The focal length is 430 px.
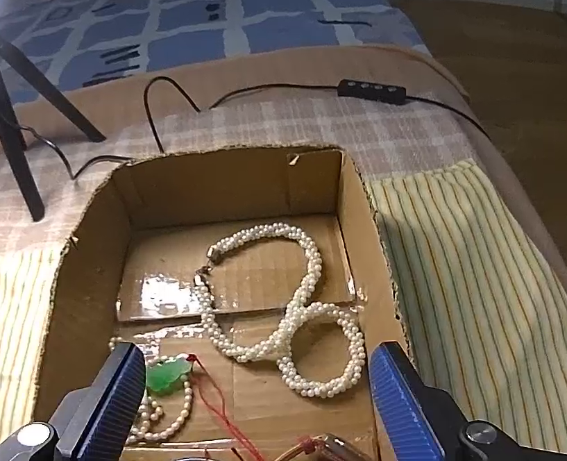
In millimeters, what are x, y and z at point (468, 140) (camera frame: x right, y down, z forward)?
(172, -83, 364)

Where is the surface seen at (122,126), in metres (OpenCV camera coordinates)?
(-0.166, -0.109, 0.414)

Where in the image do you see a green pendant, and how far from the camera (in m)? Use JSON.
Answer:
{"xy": [166, 378], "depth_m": 0.231}

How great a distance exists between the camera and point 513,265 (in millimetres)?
268

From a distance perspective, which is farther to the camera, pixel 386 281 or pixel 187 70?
pixel 187 70

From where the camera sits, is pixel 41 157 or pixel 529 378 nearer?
pixel 529 378

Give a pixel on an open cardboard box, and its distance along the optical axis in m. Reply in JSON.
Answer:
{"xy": [225, 187], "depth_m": 0.286}

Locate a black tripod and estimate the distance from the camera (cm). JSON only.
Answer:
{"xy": [3, 110], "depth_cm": 30.3}

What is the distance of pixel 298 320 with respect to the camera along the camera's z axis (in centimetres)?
24.1

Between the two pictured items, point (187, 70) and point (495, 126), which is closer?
point (187, 70)

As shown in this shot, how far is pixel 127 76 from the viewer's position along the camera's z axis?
20.33 inches

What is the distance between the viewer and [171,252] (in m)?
0.29

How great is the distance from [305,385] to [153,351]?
0.10 meters

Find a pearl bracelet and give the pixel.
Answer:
(323, 350)

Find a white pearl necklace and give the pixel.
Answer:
(260, 291)

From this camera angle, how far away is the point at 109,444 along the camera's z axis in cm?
8.0

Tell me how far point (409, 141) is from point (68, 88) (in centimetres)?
45.5

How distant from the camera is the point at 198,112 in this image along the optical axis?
0.42 meters

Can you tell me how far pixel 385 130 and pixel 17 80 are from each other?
564mm

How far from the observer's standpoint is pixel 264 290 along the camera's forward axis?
269 mm

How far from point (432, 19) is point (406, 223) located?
4.373 feet

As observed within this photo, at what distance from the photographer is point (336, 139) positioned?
37.4cm
